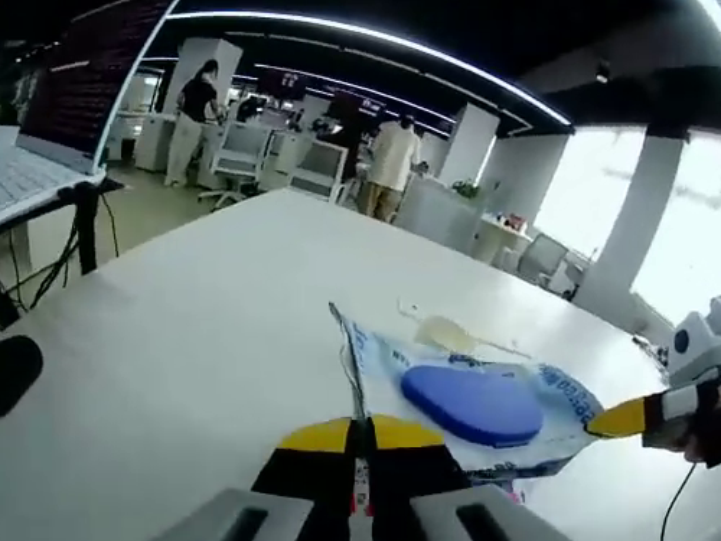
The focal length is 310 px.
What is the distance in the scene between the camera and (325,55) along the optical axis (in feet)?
15.89

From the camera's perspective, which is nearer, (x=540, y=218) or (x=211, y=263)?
(x=211, y=263)

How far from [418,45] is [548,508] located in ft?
14.82

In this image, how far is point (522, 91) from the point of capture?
3258mm

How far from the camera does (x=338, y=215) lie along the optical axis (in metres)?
0.95

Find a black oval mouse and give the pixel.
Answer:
(6, 372)

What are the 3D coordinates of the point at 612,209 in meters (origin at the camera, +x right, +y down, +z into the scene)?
(2.764, -0.704, 2.459)

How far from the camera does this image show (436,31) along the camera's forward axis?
2965mm

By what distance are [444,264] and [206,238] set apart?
0.65 metres

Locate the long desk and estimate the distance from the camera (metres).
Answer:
(208, 315), 0.340 metres

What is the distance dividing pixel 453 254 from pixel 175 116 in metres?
3.79

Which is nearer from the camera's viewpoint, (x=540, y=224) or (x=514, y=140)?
(x=540, y=224)

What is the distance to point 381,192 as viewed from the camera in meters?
2.75

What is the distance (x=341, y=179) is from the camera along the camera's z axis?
103.46 inches

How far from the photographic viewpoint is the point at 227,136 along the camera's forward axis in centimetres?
248.0

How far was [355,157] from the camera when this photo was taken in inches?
103.64

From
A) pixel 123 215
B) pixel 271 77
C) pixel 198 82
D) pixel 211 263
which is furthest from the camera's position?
pixel 271 77

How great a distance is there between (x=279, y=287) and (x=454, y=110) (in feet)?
21.61

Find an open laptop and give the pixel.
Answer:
(49,113)

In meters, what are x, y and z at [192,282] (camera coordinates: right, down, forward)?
(-0.238, 0.014, 0.385)
